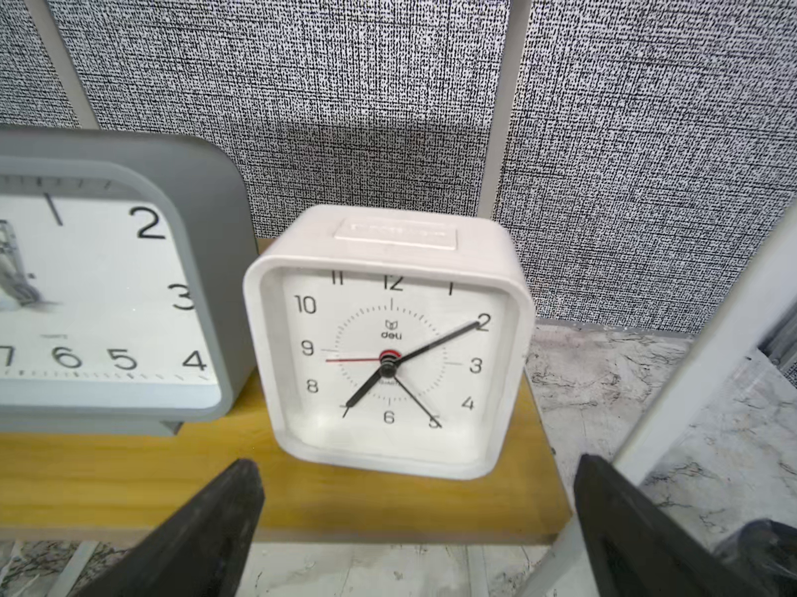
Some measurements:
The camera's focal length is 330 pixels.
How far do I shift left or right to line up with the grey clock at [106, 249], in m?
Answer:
Left 0.107 meters.
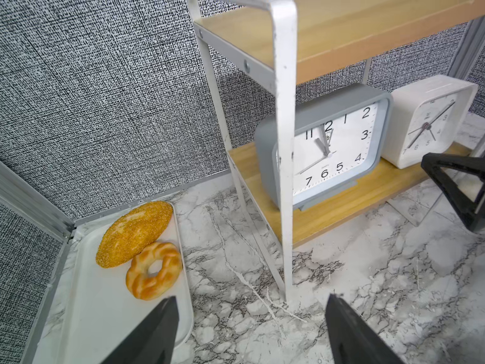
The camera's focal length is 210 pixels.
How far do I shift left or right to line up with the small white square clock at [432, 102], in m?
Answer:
Right 0.198 meters.
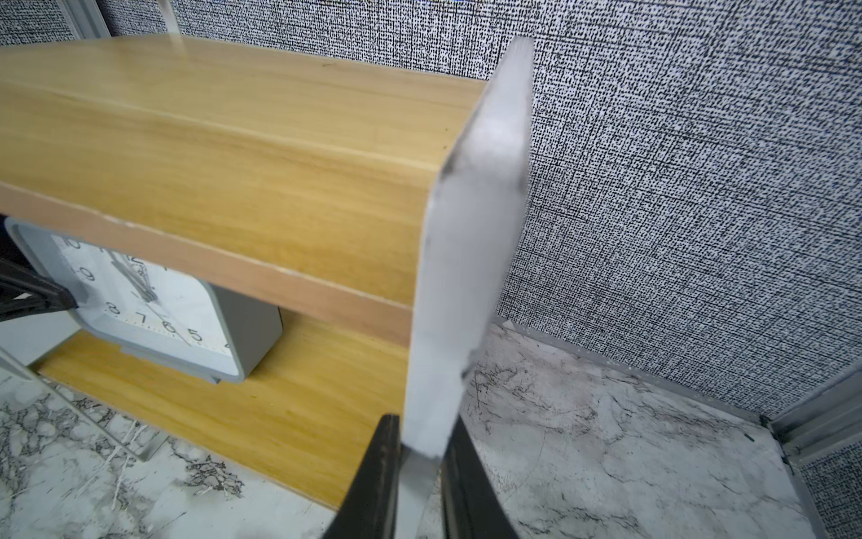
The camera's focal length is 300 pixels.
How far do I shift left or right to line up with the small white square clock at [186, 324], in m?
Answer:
Left 0.158 meters.
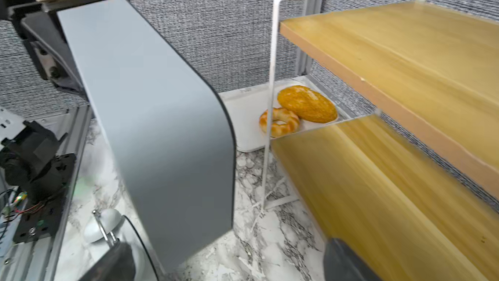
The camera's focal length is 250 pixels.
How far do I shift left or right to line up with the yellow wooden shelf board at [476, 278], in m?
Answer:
Right 0.232 meters.
